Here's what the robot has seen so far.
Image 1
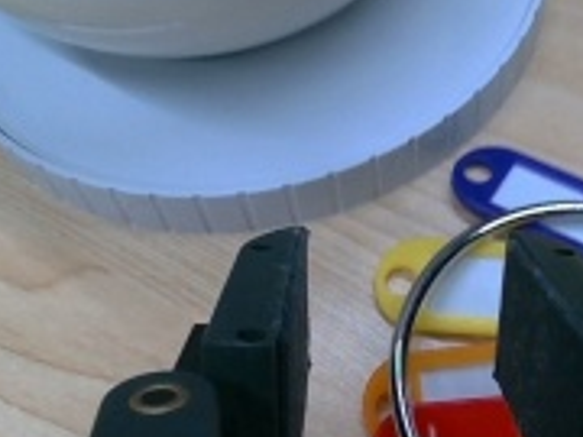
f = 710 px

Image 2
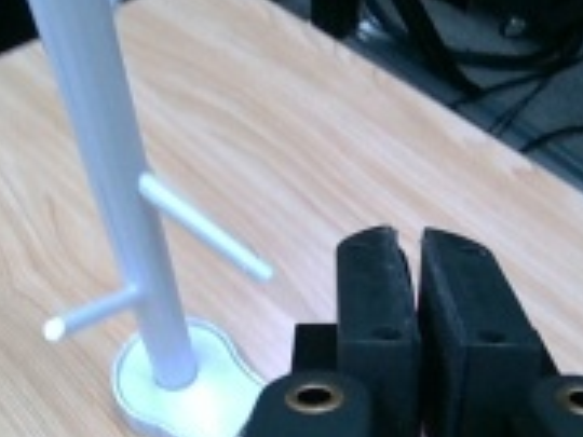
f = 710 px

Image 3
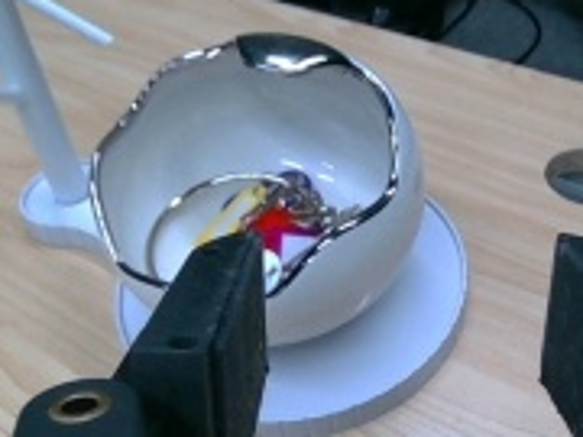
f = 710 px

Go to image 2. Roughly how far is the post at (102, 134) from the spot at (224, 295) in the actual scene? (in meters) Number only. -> 0.173
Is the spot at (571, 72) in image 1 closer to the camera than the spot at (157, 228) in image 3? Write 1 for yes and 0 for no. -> 1
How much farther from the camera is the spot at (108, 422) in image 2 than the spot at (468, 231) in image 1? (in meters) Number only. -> 0.177
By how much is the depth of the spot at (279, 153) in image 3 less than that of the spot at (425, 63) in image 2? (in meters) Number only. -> 1.184
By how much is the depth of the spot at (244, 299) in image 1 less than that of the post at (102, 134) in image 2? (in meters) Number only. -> 0.131
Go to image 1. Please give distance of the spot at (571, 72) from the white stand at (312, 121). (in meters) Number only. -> 0.071
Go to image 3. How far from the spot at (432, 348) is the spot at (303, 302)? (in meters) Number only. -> 0.073
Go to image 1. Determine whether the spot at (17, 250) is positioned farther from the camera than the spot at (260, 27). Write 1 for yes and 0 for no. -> 1
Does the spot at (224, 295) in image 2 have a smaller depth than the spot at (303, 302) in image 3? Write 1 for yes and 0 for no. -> 0
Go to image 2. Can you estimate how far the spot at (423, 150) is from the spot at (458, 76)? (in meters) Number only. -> 1.123
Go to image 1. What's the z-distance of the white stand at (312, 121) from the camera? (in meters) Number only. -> 0.165
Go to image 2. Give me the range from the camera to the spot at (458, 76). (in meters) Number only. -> 1.501
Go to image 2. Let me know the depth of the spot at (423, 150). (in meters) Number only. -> 0.445
